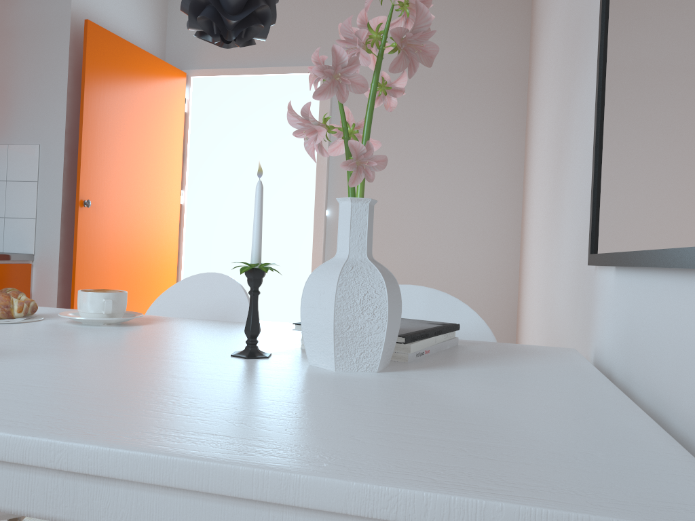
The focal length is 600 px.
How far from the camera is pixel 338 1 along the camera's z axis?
360 centimetres

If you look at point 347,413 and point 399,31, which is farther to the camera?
point 399,31

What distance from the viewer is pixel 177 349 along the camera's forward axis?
3.06 ft

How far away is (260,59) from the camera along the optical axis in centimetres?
371

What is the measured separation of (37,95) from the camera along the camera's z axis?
302 centimetres

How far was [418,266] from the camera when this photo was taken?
11.4 ft

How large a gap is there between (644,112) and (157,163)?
10.2ft

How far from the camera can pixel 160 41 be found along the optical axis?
3806 millimetres

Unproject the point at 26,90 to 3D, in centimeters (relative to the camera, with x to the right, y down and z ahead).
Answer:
(-153, -82, 304)

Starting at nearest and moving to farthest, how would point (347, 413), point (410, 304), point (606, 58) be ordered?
point (347, 413) < point (606, 58) < point (410, 304)

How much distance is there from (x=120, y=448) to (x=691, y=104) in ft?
2.08

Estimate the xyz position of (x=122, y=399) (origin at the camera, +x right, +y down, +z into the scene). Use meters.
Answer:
(-0.21, 0.15, 0.62)

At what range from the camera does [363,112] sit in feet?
11.6

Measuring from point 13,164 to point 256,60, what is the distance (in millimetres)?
1524

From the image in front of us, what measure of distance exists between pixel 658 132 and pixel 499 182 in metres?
2.70

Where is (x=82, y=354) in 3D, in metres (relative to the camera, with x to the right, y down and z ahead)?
(-0.35, 0.14, 0.86)

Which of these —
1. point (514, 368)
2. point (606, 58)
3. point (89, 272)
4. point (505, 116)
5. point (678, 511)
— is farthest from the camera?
point (505, 116)

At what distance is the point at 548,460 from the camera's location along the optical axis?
1.60 feet

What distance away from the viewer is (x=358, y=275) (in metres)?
0.82

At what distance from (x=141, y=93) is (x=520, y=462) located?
3.30m

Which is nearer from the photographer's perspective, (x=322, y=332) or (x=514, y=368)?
(x=322, y=332)

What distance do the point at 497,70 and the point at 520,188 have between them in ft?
2.22

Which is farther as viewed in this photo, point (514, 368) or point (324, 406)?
point (514, 368)
